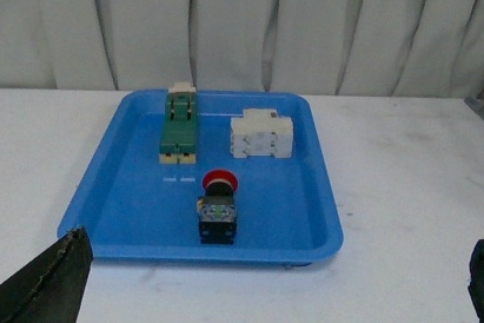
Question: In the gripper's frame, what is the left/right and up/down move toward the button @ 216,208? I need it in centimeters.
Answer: Left: 2.2 cm and down: 22.0 cm

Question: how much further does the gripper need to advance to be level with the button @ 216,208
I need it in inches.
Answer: Approximately 11.2 in

